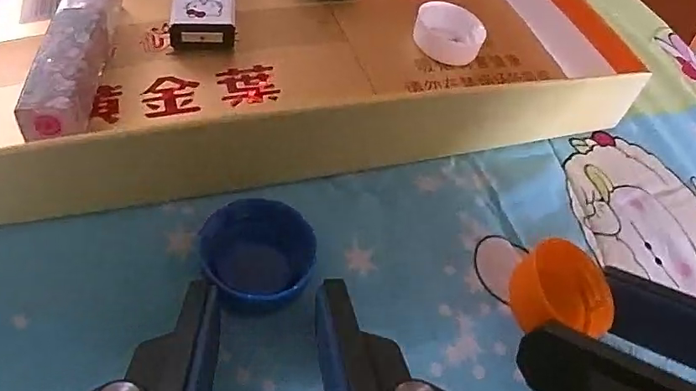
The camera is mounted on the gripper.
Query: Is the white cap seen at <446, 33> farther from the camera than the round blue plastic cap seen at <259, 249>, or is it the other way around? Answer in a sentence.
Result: My answer is the white cap.
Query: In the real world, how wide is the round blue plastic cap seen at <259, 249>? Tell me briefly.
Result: 30 millimetres, roughly.
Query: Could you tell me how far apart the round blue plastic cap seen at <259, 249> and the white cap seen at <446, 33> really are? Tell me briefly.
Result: 130 millimetres or so.
